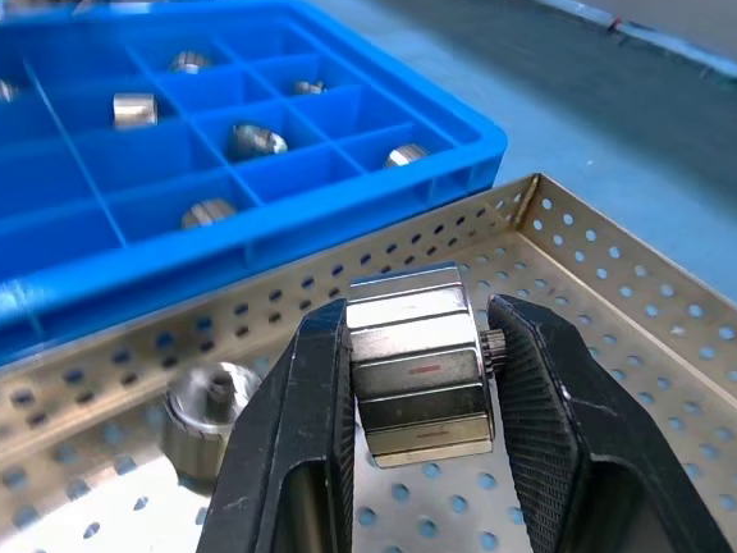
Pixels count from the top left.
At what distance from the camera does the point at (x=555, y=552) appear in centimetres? 6.7 cm
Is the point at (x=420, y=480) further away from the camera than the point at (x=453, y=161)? No
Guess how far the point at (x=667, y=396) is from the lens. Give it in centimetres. 21.8 cm
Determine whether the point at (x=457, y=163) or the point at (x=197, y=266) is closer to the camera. The point at (x=197, y=266)
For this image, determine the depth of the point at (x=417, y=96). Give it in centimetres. 28.4 cm
